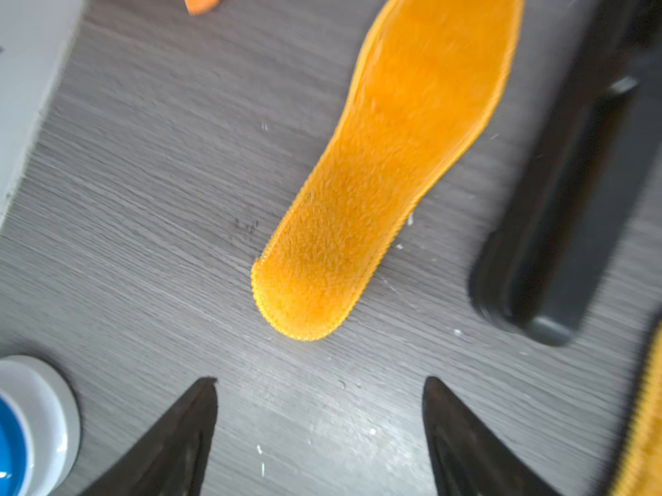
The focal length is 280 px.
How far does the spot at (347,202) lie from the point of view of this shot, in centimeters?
About 15.5 centimeters from the camera.
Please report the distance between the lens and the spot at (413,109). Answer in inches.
Approximately 6.1 inches.
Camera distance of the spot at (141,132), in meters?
Depth: 0.163 meters.
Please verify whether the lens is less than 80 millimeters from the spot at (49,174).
No.
